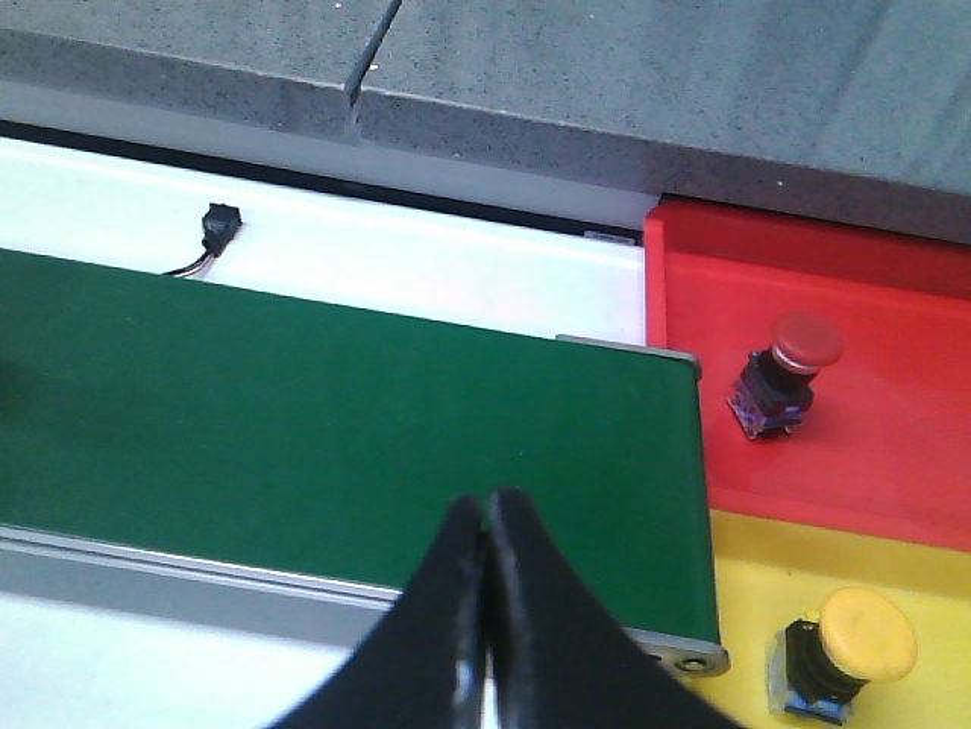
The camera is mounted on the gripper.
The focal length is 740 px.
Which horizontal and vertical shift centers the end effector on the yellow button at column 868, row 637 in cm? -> right: 14.8 cm, then down: 13.6 cm
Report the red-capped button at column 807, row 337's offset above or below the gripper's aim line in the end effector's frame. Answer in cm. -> down: 6.1 cm
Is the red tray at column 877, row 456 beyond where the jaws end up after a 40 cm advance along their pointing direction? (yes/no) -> no
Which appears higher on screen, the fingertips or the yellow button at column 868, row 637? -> the fingertips
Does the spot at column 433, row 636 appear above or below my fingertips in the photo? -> below
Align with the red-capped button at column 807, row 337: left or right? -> right
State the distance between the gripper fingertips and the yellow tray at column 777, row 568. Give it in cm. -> approximately 31.2 cm
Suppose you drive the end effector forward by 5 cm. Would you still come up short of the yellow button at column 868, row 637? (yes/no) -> yes
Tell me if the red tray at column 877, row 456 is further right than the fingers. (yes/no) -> yes
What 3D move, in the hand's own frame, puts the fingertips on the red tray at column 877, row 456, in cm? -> right: 22.9 cm, then down: 14.1 cm, then forward: 28.5 cm
